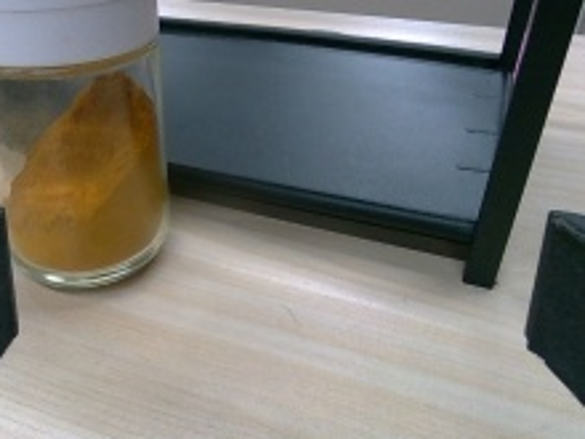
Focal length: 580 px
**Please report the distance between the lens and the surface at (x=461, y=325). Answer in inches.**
10.2 inches

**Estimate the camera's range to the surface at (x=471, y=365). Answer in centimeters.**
24.0 centimeters

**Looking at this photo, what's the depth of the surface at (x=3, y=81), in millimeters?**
201 millimeters

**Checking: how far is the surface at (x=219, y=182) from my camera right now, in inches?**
12.1 inches

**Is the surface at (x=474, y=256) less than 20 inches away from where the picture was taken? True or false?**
true

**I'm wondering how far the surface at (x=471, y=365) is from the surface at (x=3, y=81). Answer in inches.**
8.3 inches

